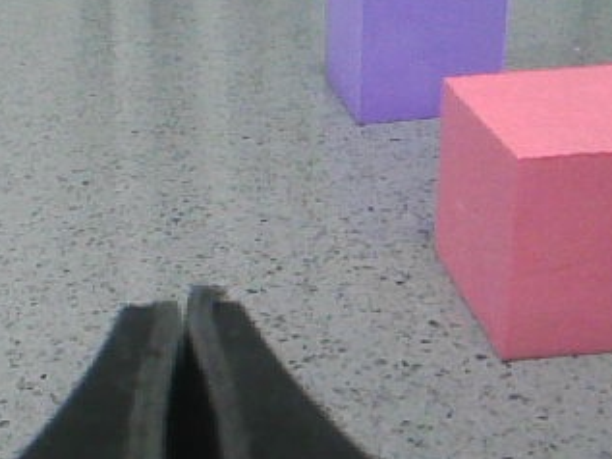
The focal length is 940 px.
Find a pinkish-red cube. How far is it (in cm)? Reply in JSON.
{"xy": [595, 188], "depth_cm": 23.0}
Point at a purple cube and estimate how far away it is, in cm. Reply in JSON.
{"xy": [416, 16], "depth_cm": 38.4}
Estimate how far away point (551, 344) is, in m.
0.25
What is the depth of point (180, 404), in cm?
10.7
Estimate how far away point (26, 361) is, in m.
0.26
